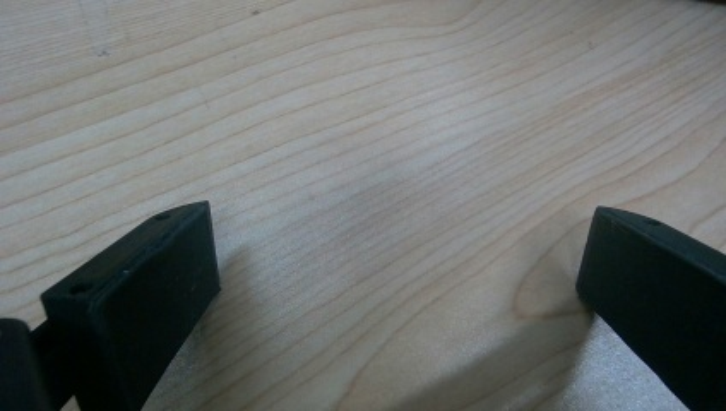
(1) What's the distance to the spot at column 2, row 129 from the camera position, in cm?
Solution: ~11.8 cm
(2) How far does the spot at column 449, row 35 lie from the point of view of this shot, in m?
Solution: ~0.136 m
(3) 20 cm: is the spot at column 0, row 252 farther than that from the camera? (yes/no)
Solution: no
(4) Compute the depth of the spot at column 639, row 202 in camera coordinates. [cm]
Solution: ~10.9 cm
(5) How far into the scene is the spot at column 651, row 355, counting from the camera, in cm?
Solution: ~6.7 cm
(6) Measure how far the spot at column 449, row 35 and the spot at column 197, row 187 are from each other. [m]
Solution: ~0.102 m
